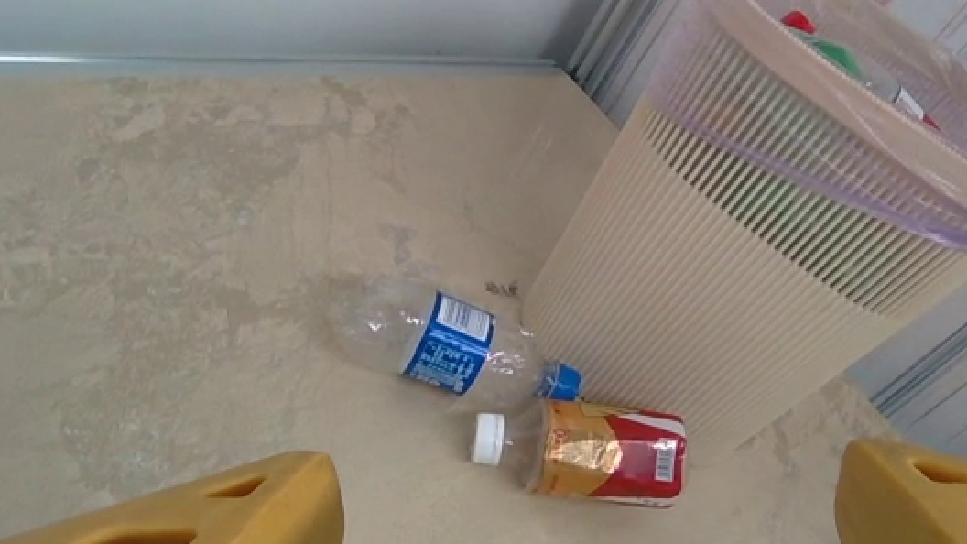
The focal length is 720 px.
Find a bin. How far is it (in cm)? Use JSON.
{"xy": [733, 275], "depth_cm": 42.1}
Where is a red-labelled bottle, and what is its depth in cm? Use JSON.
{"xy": [612, 449], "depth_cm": 43.0}
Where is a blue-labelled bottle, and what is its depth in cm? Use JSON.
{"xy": [442, 341], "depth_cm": 43.3}
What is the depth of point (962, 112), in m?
0.530
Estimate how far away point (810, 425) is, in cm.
63.9
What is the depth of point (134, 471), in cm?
34.9
